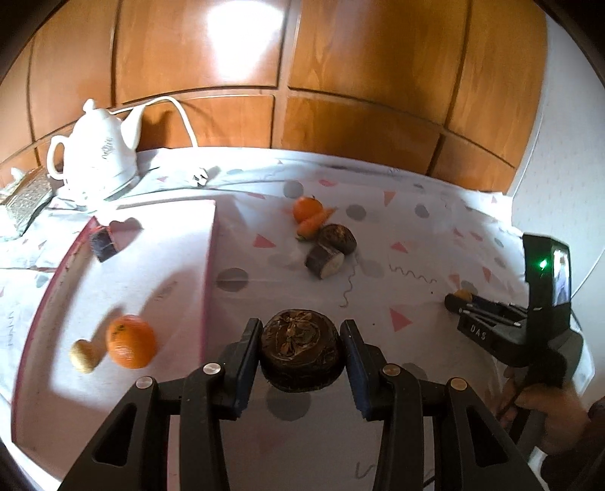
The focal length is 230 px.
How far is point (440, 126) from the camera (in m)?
0.403
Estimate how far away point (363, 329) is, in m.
0.193
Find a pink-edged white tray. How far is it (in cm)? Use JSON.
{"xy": [210, 264], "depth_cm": 21.2}
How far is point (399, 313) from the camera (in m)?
0.212
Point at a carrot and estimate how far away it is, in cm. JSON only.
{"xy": [316, 223], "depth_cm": 26.5}
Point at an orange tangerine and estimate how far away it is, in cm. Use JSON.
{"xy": [131, 342], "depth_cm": 11.5}
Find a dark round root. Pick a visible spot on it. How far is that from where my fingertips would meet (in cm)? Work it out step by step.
Where the fingertips would meet: pixel (299, 323), depth ≈ 13.1 cm
Dark round root: pixel (301, 349), depth ≈ 9.5 cm
Ahead = object depth − fingertip depth = 9.5 − 13.1 = -3.6 cm
Right of the fingertips ≈ 0.1 cm
Down from the fingertips ≈ 0.2 cm
Total distance = √(ahead² + right² + down²) = √((-3.6)² + 0.1² + 0.2²) = 3.6 cm
